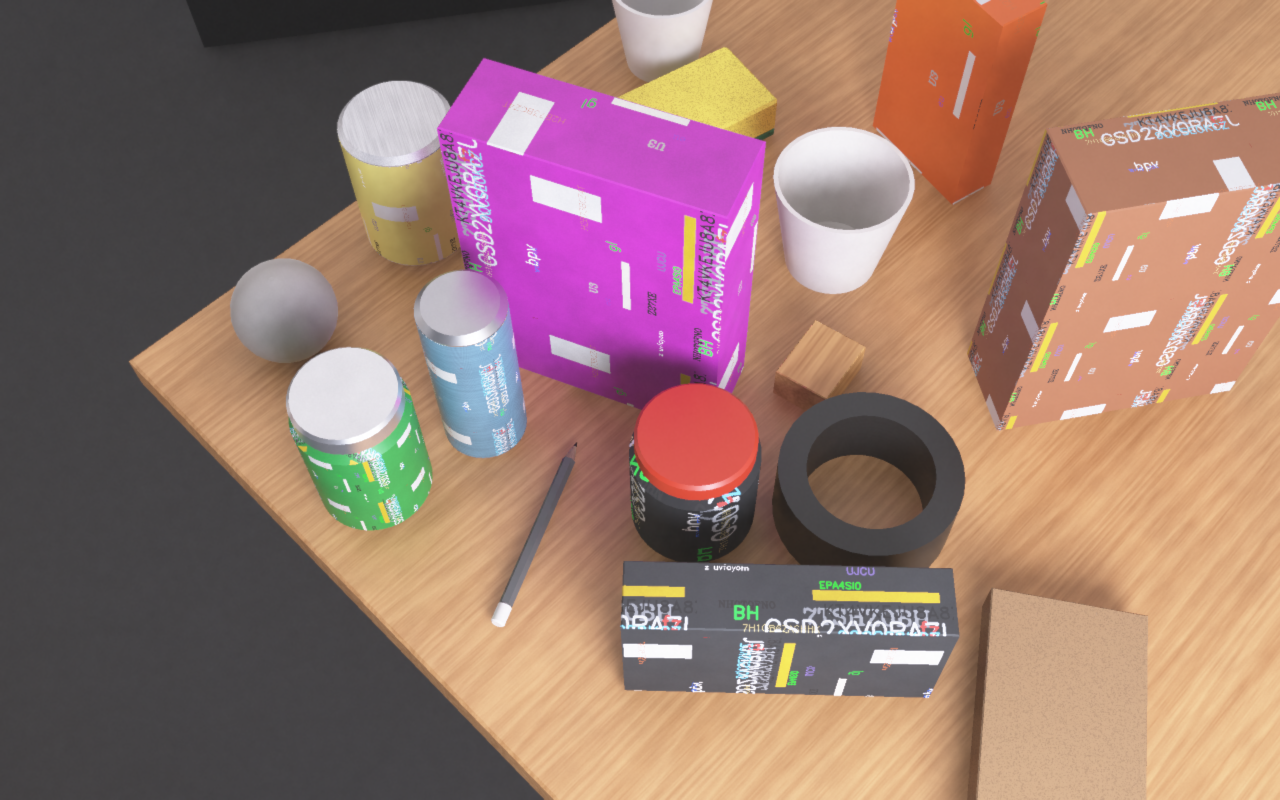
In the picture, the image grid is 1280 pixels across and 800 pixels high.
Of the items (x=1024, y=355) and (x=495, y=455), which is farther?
(x=495, y=455)

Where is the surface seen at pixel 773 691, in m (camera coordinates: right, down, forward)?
(0.076, 0.166, 0.760)

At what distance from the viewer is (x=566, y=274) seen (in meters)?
0.772

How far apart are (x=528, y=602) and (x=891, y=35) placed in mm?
457

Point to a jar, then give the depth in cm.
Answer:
(359, 437), 73.4 cm

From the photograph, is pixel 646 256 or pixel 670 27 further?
pixel 670 27

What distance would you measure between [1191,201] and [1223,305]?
12.0cm

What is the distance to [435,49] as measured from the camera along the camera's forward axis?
2.093m

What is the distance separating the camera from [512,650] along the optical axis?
2.560 ft

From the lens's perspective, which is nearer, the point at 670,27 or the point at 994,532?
the point at 994,532

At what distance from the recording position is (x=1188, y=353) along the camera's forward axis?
815 mm

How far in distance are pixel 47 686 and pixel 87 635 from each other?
71 millimetres

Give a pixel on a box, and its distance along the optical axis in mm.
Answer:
[1135, 264], 720 mm

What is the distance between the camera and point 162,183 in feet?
6.412

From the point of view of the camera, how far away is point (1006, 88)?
2.857 ft

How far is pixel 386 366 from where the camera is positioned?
75.7 centimetres

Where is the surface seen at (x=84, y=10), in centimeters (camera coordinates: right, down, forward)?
(-89.2, -62.6, 215.0)

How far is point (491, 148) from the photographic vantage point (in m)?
0.703

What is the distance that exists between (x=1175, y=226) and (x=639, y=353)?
308 mm
